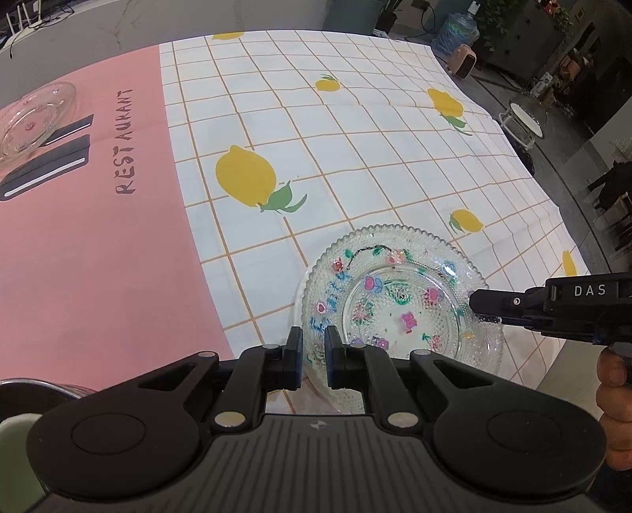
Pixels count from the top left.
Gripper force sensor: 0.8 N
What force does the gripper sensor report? 0.8 N
Camera distance of the spot near <355, 130> (mm)? No need to be exact. Format: JSON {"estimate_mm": 295}
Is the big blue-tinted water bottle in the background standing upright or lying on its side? Standing upright
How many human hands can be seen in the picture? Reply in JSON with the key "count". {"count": 1}
What distance is there between pixel <313, 165> and the spot near <355, 130> (mm)? No need to be exact. Format: JSON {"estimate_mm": 81}
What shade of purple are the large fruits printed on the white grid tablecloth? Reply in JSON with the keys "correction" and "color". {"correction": "The printed fruits are not purple", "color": "yellow"}
From the camera, how far is pixel <313, 165> (mm)? No need to be exact. Format: JSON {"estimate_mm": 256}
How far is pixel <492, 141> from me, looking through this camera (mm)? No need to be exact. Format: JSON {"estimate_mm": 399}
